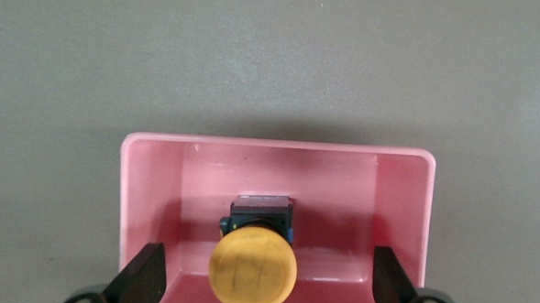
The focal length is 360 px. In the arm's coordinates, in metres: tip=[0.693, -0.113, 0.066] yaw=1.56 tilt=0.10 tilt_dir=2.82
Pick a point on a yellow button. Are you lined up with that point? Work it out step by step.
Yellow button: pixel (253, 266)
Where the gripper would land: (272, 254)
Error right in the image ≈ -0.008 m
Error up in the image ≈ -0.001 m
Image right, in the arm's axes = (cos(yaw), sin(yaw)) = (cos(1.56), sin(1.56)) = (0.011, 1.000)
Image up, in the arm's axes = (-sin(yaw), cos(yaw)) = (-1.000, 0.011)
Move = error right × image right + error up × image up = -0.008 × (0.011, 1.000) + (-0.001) × (-1.000, 0.011) = (0.001, -0.008) m
New position = tip + move = (0.693, -0.113) + (0.001, -0.008) = (0.694, -0.121) m
Distance to move = √(0.001² + (-0.008)²) = 0.008 m
Lined up (within 0.02 m)? 0.008 < 0.02, so yes
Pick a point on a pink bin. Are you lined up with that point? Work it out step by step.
Pink bin: pixel (361, 198)
Where the gripper would land: (272, 254)
Error right in the image ≈ 0.057 m
Error up in the image ≈ 0.010 m
Image right, in the arm's axes = (cos(yaw), sin(yaw)) = (cos(1.56), sin(1.56)) = (0.011, 1.000)
Image up, in the arm's axes = (-sin(yaw), cos(yaw)) = (-1.000, 0.011)
Move = error right × image right + error up × image up = 0.057 × (0.011, 1.000) + 0.010 × (-1.000, 0.011) = (-0.009, 0.057) m
New position = tip + move = (0.693, -0.113) + (-0.009, 0.057) = (0.684, -0.056) m
Distance to move = √((-0.009)² + 0.057²) = 0.058 m
Lined up (within 0.02 m)? 0.058 ≥ 0.02, so no
